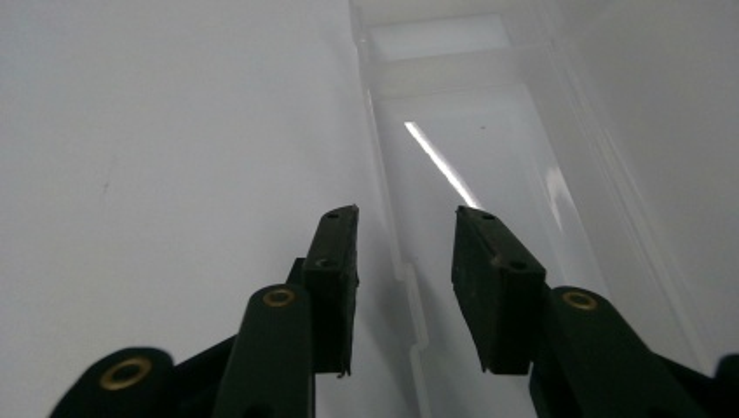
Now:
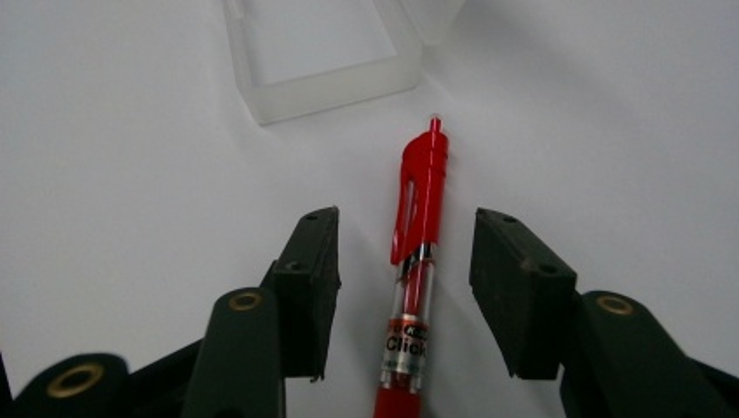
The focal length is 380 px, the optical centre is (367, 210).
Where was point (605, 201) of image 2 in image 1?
out of view
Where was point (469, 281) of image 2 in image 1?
on the gripper
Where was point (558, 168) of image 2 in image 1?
out of view
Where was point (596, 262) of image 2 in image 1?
out of view
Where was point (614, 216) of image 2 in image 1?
out of view
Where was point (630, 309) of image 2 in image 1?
on the gripper
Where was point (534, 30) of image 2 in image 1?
out of view
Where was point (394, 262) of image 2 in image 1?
moved
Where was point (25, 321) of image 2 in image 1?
out of view
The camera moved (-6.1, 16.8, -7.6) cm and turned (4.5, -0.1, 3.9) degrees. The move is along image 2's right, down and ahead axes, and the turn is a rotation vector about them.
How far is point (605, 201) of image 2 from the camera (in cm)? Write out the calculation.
Match in image 1: out of view, so can't triangulate
Estimated depth ~ 13.1 cm
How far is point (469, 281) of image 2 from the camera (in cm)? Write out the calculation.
Match in image 1: it moves with the camera, so can't triangulate
Estimated depth ~ 11.7 cm
